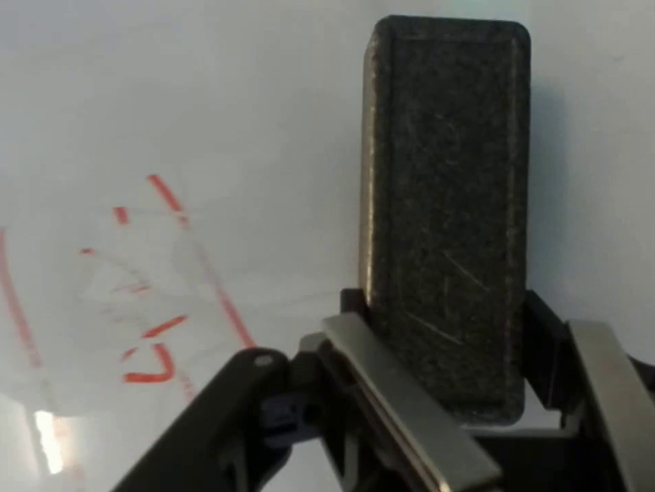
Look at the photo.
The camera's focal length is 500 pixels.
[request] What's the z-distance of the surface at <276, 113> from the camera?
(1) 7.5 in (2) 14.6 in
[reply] 1
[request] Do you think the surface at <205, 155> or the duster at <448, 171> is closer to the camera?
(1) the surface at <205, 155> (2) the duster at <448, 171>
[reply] 2
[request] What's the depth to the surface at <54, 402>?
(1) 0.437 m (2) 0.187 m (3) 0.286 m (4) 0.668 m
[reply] 2
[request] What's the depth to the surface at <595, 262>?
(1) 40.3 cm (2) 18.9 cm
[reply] 2
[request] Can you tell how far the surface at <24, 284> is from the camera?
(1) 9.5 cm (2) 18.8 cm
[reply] 2
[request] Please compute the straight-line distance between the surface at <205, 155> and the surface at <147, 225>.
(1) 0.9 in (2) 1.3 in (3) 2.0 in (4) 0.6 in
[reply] 2
